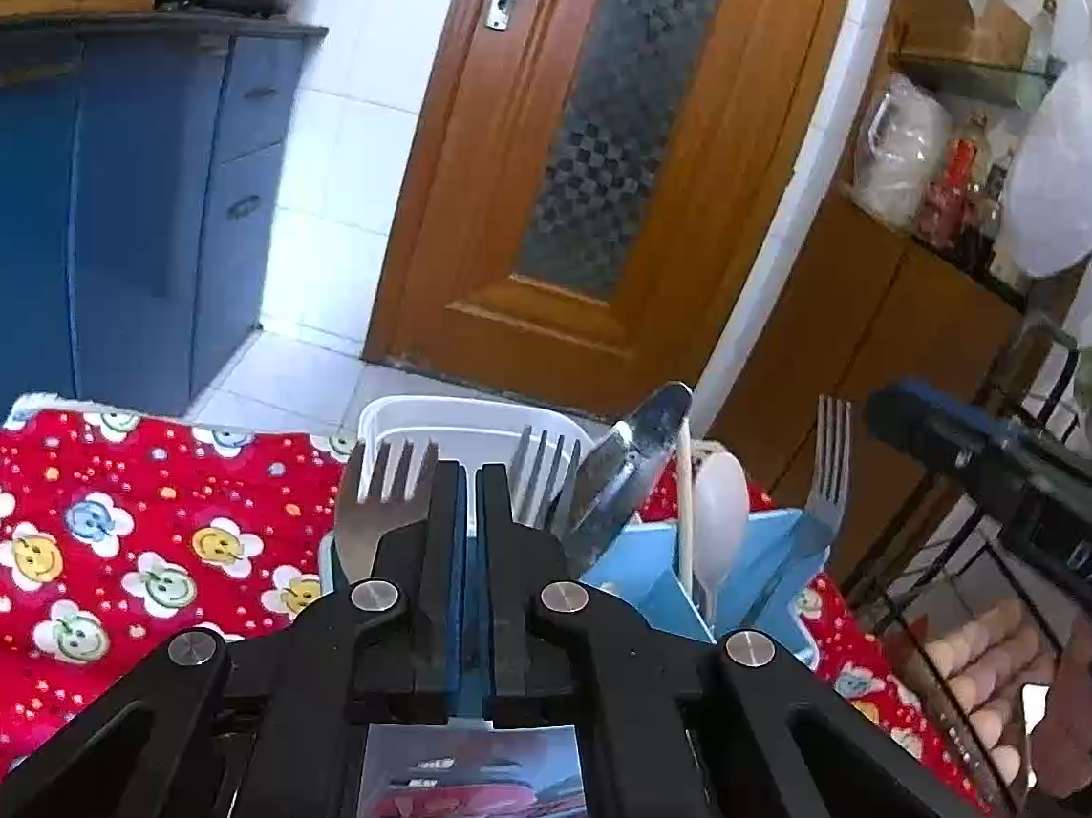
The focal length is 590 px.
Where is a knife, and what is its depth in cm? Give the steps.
Position in the image: (631, 465)
Edges: (588, 451), (648, 495)
Apparent size = √((648 - 588)² + (495 - 451)²) = 74 px
Physical size ≈ 2.1 cm
Depth = focal length · physical size / apparent size = 590 · 2.1 / 74 = 16.7 cm
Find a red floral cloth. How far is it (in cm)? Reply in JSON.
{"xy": [39, 589], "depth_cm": 20.8}
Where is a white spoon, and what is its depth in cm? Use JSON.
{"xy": [722, 521], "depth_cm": 18.6}
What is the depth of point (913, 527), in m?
0.647
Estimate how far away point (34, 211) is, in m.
0.483
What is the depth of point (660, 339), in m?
1.446
